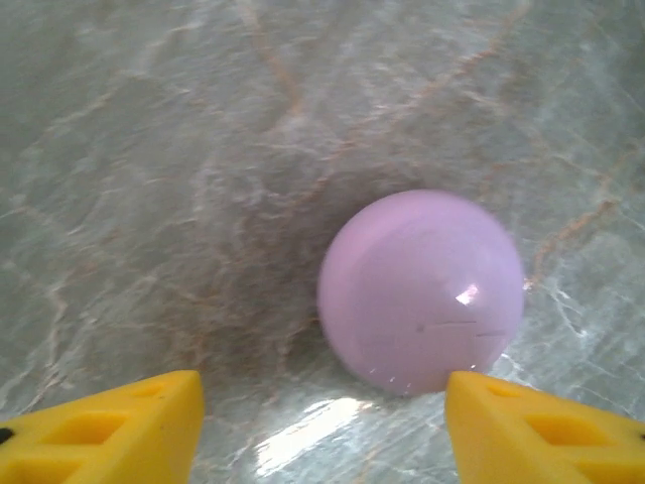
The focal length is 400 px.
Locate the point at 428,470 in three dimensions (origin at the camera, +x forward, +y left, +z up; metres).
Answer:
(0.116, -0.033, -0.067)

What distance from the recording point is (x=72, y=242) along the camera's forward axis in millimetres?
99

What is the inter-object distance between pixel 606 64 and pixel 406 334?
9.1 centimetres

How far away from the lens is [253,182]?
0.331 ft

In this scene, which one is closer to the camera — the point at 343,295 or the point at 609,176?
the point at 343,295

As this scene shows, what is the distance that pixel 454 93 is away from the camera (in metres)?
0.10

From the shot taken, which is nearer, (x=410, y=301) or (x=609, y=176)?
(x=410, y=301)

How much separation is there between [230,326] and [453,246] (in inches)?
2.35

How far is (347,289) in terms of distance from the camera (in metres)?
0.09

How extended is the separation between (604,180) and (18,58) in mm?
154

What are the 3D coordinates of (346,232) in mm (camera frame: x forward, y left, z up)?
(92, -7, 2)

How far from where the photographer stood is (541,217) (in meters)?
0.11

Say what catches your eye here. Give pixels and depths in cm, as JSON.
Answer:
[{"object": "marble table", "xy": [151, 151], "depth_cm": 9.8}, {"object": "lilac case", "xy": [421, 289], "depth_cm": 8.8}]

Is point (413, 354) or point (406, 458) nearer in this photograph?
point (413, 354)

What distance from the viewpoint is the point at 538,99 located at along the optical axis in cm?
10.5

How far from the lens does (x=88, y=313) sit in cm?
10.1

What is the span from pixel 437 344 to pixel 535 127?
0.07 meters

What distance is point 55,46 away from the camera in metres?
0.09
